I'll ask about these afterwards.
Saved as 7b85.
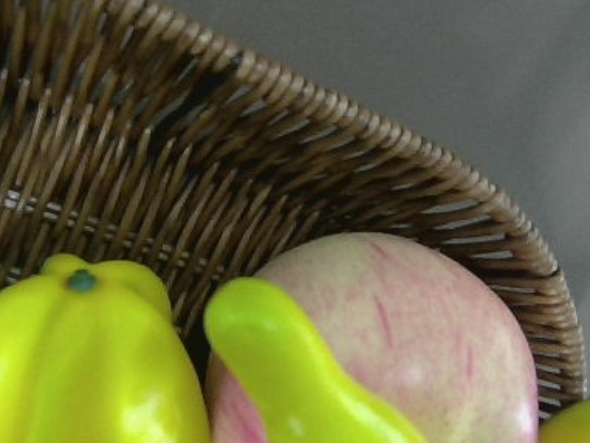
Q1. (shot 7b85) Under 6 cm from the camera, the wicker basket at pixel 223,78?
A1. Nope.

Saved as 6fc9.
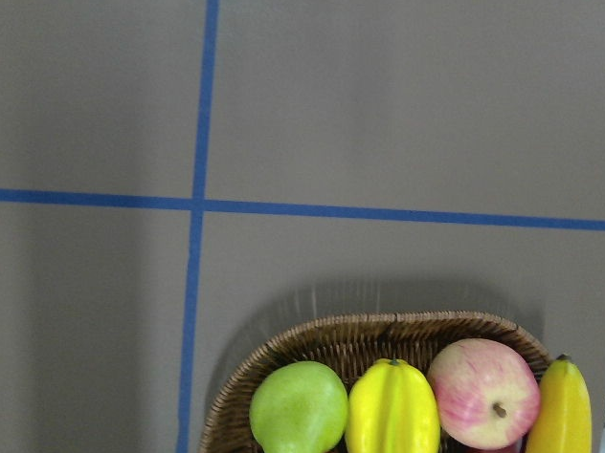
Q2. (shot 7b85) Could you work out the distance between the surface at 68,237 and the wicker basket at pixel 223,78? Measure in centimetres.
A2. 7.4

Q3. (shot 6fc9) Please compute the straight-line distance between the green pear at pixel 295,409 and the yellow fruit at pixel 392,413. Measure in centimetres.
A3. 7.2

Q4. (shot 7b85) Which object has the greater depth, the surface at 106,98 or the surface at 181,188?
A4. surface at 181,188

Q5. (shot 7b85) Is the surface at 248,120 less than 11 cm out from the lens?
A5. Nope.

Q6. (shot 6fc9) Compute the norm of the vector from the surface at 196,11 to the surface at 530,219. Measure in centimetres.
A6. 34.2

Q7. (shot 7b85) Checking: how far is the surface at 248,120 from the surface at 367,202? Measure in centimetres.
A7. 4.9

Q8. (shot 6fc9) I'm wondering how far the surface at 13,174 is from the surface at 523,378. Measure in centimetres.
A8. 41.3

